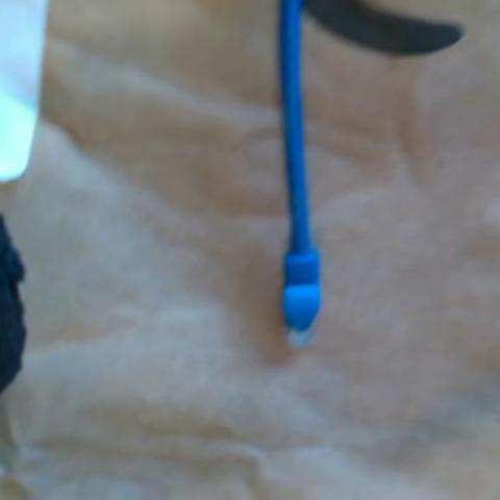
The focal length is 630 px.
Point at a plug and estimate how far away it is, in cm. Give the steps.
Location: (302, 297)
Opposite edges: (283, 297), (320, 297)
Size in pixels = 320 − 283 = 37 px
Physical size ≈ 1.4 cm
Distance from the camera = focal length × physical size / size in pixels = 630 × 1.4 / 37 = 23.8 cm
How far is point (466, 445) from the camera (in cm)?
26.7
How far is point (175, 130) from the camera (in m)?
0.22
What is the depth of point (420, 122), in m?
0.22
